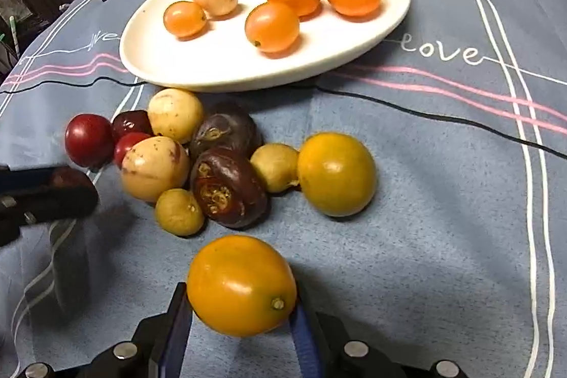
Input: Guess how far the orange at (x=241, y=287) is from the lens. Tell me briefly.
Output: 0.094 m from the camera.
Input: How wide is the orange at (x=241, y=287), so I know how far to open the claw? Tell me briefly.
Output: 0.036 m
Input: Tell me the distance from the viewpoint to the white plate. Tell me briefly.
Output: Approximately 0.224 m.
